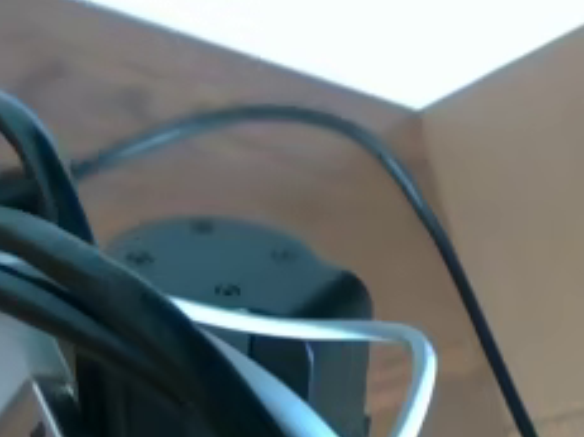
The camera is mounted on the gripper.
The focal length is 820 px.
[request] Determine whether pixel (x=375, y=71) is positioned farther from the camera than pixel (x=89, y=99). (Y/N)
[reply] Y
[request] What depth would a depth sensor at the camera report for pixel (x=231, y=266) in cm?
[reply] Somewhere near 22.6 cm.
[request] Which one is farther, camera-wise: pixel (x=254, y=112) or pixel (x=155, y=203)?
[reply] Pixel (x=254, y=112) sits farther back.
